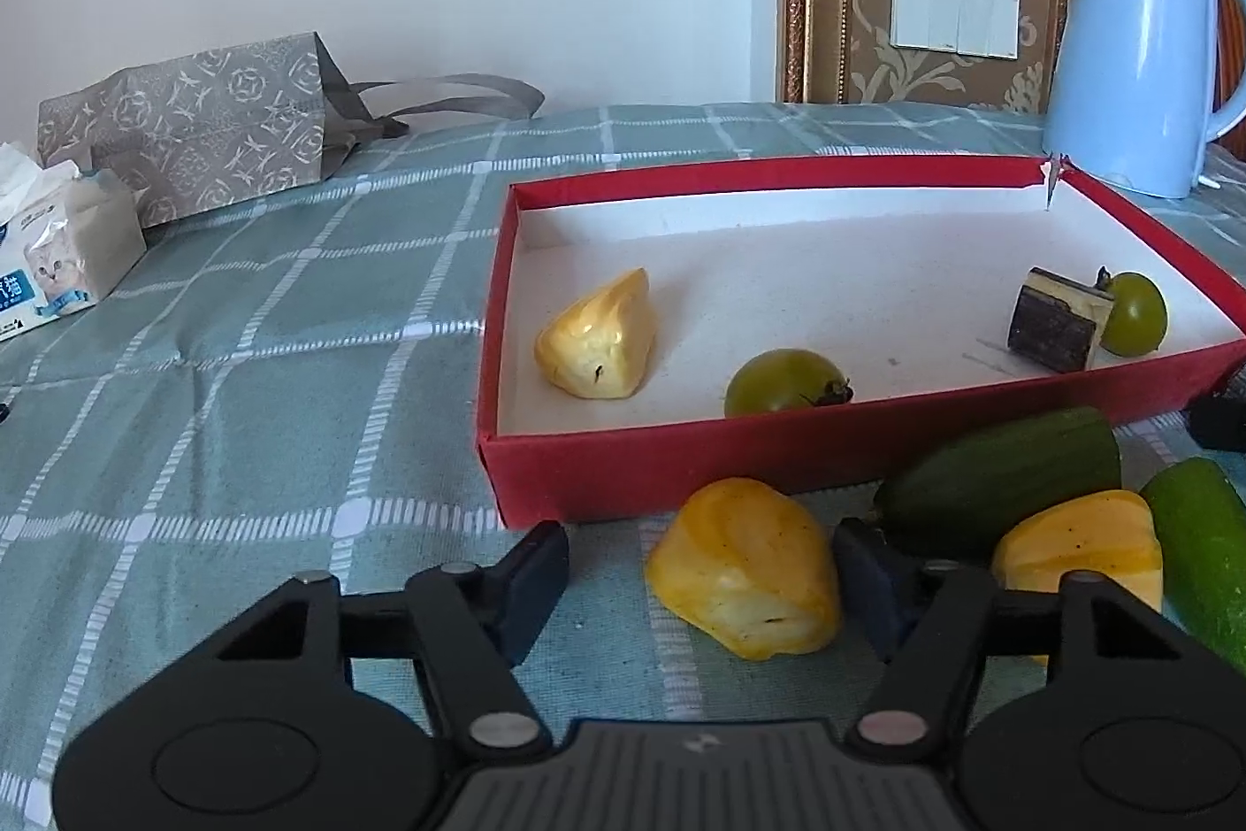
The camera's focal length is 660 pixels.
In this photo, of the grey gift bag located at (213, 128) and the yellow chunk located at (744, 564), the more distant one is the grey gift bag.
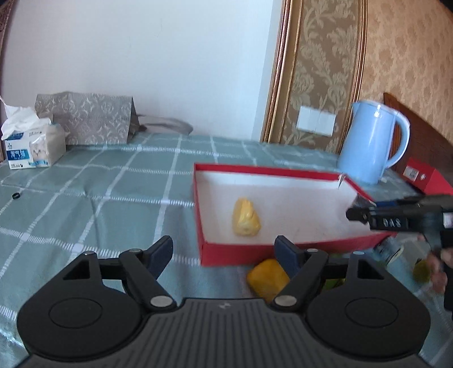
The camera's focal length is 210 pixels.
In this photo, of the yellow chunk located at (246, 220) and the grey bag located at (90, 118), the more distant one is the grey bag.
